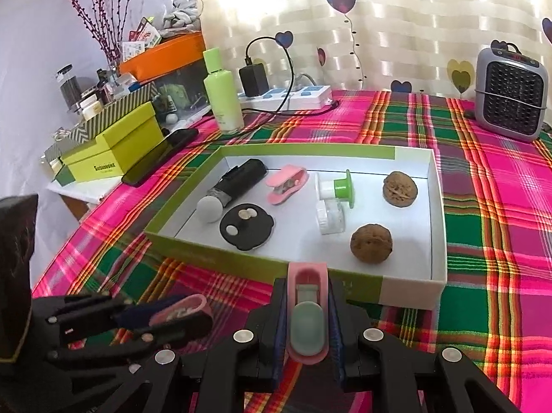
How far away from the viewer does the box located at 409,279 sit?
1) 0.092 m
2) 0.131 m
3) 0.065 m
2
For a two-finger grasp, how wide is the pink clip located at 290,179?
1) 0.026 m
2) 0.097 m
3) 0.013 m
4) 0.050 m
1
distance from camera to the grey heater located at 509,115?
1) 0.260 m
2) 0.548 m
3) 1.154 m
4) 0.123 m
1
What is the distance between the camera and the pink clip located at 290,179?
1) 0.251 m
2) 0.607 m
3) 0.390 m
1
